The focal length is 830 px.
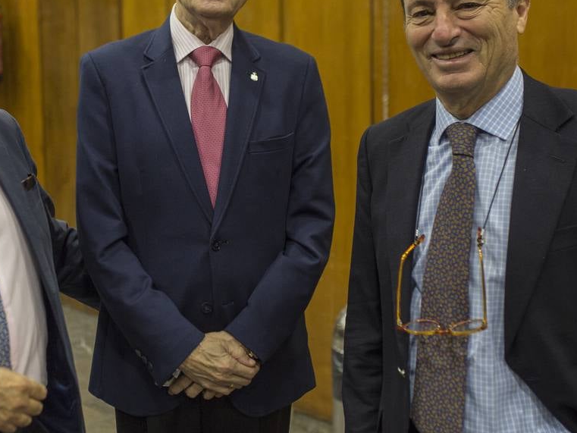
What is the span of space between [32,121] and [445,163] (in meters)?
4.26

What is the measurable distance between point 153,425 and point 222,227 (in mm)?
480

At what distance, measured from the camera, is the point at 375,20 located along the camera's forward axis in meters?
3.38

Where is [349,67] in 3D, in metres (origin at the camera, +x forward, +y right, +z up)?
(3.52, 0.26, 0.63)

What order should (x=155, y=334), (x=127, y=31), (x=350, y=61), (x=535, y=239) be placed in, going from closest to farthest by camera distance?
(x=535, y=239) → (x=155, y=334) → (x=350, y=61) → (x=127, y=31)

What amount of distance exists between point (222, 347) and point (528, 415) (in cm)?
64

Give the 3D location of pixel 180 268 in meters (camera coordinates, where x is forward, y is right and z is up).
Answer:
(1.84, -0.24, -0.12)

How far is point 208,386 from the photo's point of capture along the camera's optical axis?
5.93ft

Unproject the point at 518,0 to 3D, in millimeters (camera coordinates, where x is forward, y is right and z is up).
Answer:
(1538, 417, 395)

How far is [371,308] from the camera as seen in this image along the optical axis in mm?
1725

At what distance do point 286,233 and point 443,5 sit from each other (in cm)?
68

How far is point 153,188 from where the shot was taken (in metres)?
1.83

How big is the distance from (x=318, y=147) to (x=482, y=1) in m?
0.59

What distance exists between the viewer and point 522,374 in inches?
57.6

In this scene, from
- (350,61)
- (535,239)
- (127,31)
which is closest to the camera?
(535,239)

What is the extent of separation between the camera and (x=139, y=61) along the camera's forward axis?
189 cm

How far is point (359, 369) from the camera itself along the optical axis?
174 centimetres

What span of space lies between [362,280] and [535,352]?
39 centimetres

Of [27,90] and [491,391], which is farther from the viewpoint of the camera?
[27,90]

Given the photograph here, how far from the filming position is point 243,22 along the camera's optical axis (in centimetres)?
392

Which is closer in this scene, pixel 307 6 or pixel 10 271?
pixel 10 271

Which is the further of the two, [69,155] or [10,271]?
[69,155]

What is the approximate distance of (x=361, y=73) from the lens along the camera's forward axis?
137 inches
